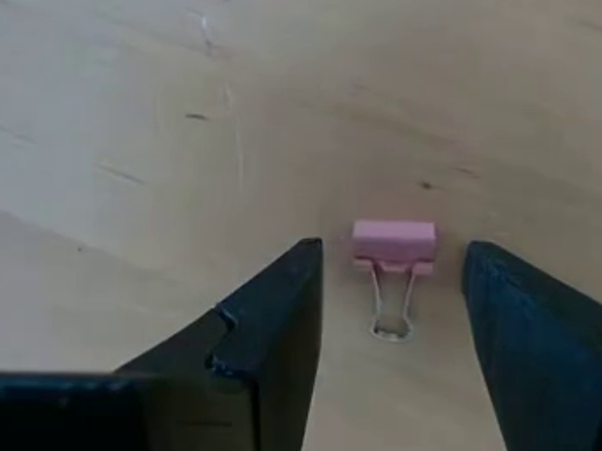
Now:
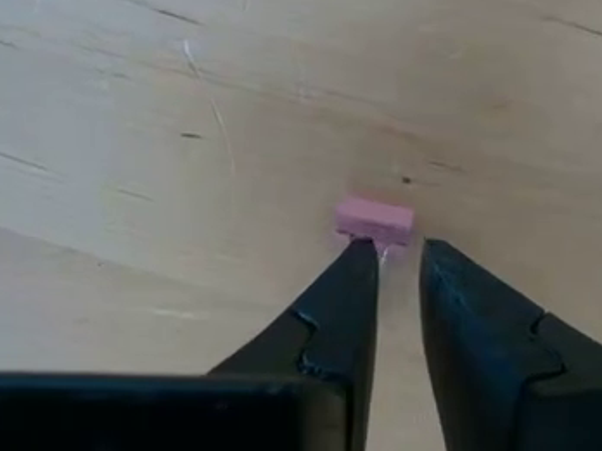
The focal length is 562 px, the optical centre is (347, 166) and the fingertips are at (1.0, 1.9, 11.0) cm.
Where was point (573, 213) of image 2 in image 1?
[598, 233]
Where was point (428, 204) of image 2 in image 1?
[450, 213]
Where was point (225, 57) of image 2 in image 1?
[245, 37]
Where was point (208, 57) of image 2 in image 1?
[226, 35]
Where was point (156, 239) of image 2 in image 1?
[146, 232]
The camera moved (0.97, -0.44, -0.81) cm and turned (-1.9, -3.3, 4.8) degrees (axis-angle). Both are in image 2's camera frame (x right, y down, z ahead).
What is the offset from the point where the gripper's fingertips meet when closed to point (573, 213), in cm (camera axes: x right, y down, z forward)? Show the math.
In image 1: (598, 233)
Lens distortion: small
With the camera's turn undone = (598, 233) rotated by (1.9, 3.3, -4.8) degrees = (641, 193)
Disparity in x = 641 − 573 = 68 px
Pixels from centre = 641 − 347 = 294 px
Depth = (focal length × move right − pixels from centre × move ahead) / disparity = (562 × 0.97 − 294 × (-0.81)) / 68 = (545.14 − (-238.14)) / 68 = 783.28 / 68 = 11.5 cm
Right of the camera = (x − centre x) × depth / focal length = (573 − 347) × 11.5 / 562 = 4.6 cm
Down from the camera = (y − centre y) × depth / focal length = (213 − 166) × 11.5 / 562 = 1.0 cm
From the fingertips = (right, down, depth) − fingertips = (4.6, 1.0, 11.5) − (1.0, 1.9, 11.0) = (3.6, -0.9, 0.5) cm
Between the fingers? maybe
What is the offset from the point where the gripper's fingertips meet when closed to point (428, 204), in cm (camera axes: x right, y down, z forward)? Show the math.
In image 1: (450, 213)
Lens distortion: small
With the camera's turn undone = (450, 213) rotated by (1.9, 3.3, -4.8) degrees = (486, 185)
Disparity in x = 486 − 428 = 58 px
Pixels from centre = 486 − 347 = 139 px
Depth = (focal length × move right − pixels from centre × move ahead) / disparity = (562 × 0.97 − 139 × (-0.81)) / 58 = (545.14 − (-112.59)) / 58 = 657.73 / 58 = 11.3 cm
Right of the camera = (x − centre x) × depth / focal length = (428 − 347) × 11.3 / 562 = 1.6 cm
Down from the camera = (y − centre y) × depth / focal length = (204 − 166) × 11.3 / 562 = 0.8 cm
From the fingertips = (right, down, depth) − fingertips = (1.6, 0.8, 11.3) − (1.0, 1.9, 11.0) = (0.6, -1.1, 0.3) cm
Between the fingers? maybe
